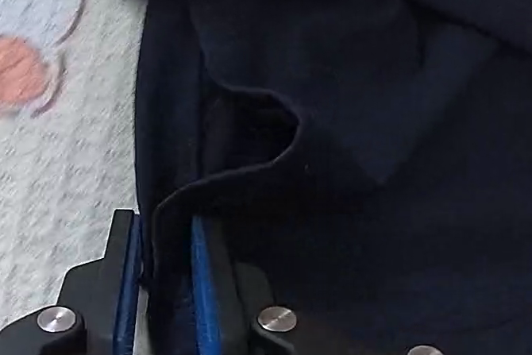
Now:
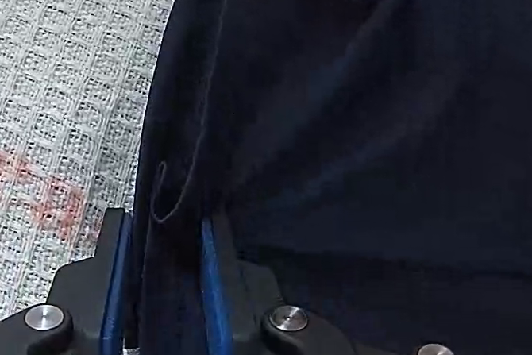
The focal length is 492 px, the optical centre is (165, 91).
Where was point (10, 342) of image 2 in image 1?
on the gripper
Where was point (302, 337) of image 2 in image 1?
on the gripper
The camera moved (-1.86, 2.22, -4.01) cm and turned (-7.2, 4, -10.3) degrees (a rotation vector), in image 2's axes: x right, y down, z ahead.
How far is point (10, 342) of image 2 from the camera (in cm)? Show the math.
In image 1: it moves with the camera, so can't triangulate
Depth ≈ 7.1 cm
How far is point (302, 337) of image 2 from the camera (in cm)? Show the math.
In image 1: it moves with the camera, so can't triangulate
Depth ≈ 7.3 cm
